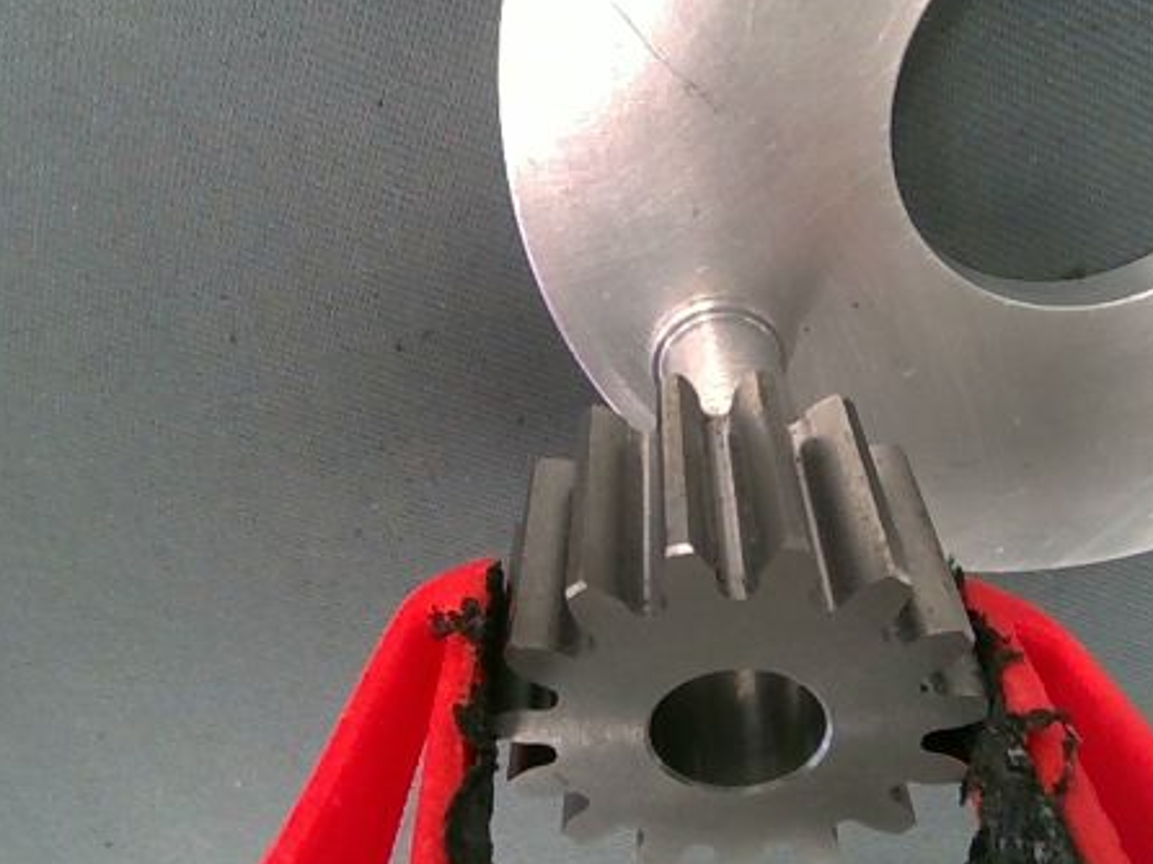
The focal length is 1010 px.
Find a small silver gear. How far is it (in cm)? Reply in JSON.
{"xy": [740, 629], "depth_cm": 7.8}
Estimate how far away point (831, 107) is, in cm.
11.5
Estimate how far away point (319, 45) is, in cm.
11.5
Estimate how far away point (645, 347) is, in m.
0.130
